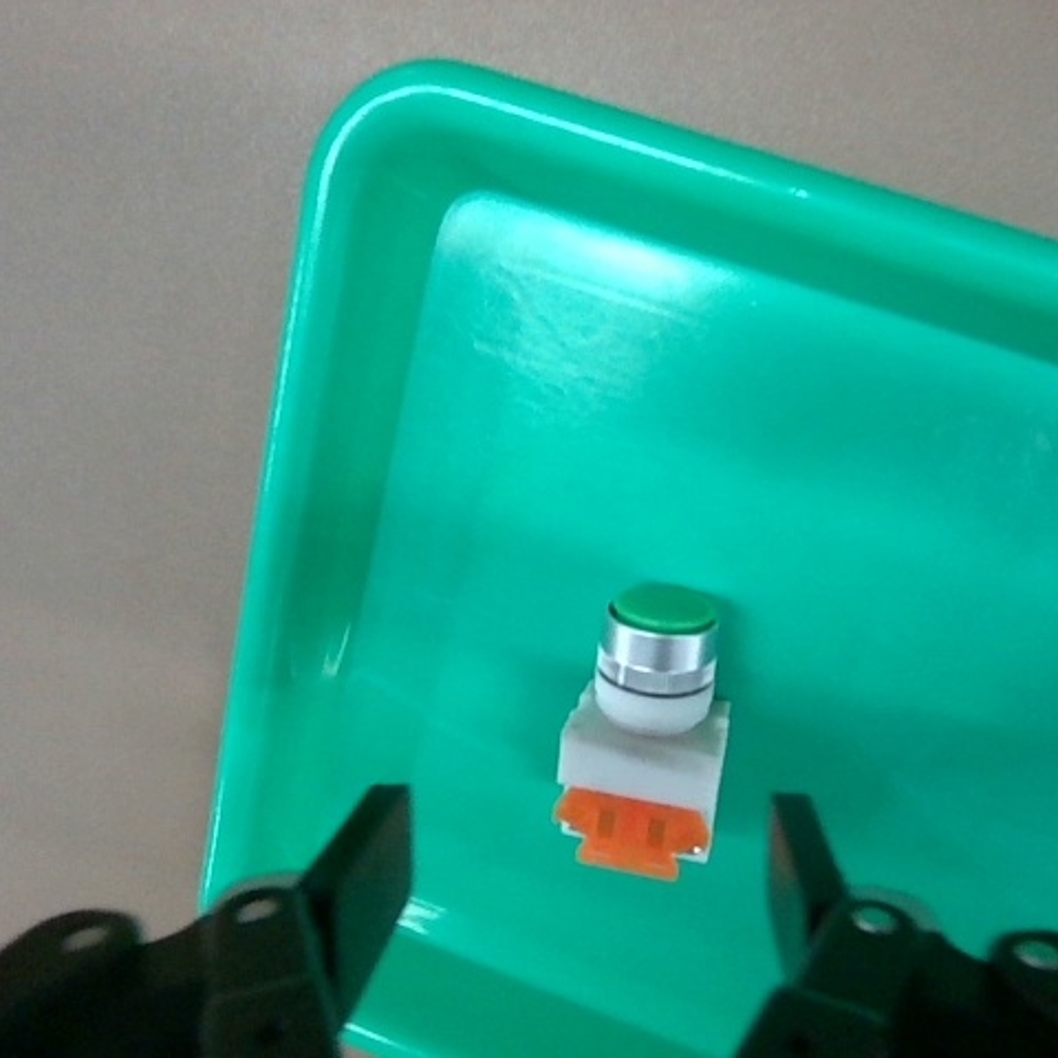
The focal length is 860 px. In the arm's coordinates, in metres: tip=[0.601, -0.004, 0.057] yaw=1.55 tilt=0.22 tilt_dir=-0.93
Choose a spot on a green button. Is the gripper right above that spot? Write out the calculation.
Green button: at (651, 607)
Where the gripper would land: (619, 781)
Error right in the image ≈ 0.005 m
Error up in the image ≈ 0.037 m
Image right, in the arm's axes = (cos(yaw), sin(yaw)) = (cos(1.55), sin(1.55)) = (0.021, 1.000)
Image up, in the arm's axes = (-sin(yaw), cos(yaw)) = (-1.000, 0.021)
Move = error right × image right + error up × image up = 0.005 × (0.021, 1.000) + 0.037 × (-1.000, 0.021) = (-0.037, 0.006) m
Goal = tip + move = (0.601, -0.004) + (-0.037, 0.006) = (0.564, 0.002) m
Length of the move = √((-0.037)² + 0.006²) = 0.037 m
Lined up (within 0.02 m)? 0.037 ≥ 0.02, so no
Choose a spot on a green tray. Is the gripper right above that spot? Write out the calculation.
Green tray: at (995, 483)
Where the gripper would land: (619, 781)
Error right in the image ≈ 0.083 m
Error up in the image ≈ 0.065 m
Image right, in the arm's axes = (cos(yaw), sin(yaw)) = (cos(1.55), sin(1.55)) = (0.021, 1.000)
Image up, in the arm's axes = (-sin(yaw), cos(yaw)) = (-1.000, 0.021)
Move = error right × image right + error up × image up = 0.083 × (0.021, 1.000) + 0.065 × (-1.000, 0.021) = (-0.063, 0.084) m
Goal = tip + move = (0.601, -0.004) + (-0.063, 0.084) = (0.538, 0.080) m
Length of the move = √((-0.063)² + 0.084²) = 0.105 m
Lined up (within 0.02 m)? 0.105 ≥ 0.02, so no
